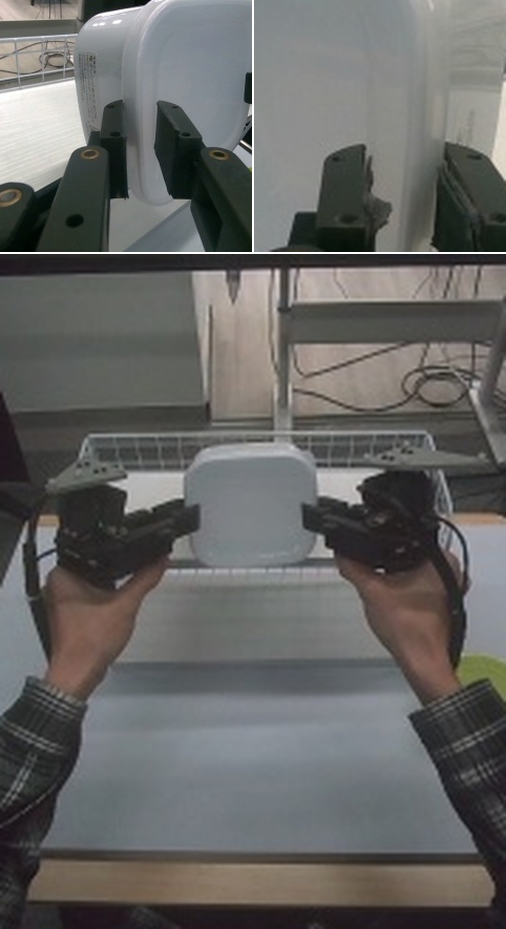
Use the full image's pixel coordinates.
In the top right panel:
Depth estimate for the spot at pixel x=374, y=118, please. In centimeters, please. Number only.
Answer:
10.7
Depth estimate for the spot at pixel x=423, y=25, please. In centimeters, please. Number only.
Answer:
9.5
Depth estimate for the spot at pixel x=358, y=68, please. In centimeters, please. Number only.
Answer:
10.8
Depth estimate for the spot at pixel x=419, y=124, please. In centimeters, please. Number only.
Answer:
9.9
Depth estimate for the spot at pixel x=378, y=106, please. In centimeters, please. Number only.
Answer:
10.5
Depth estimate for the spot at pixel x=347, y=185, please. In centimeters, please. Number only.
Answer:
8.7
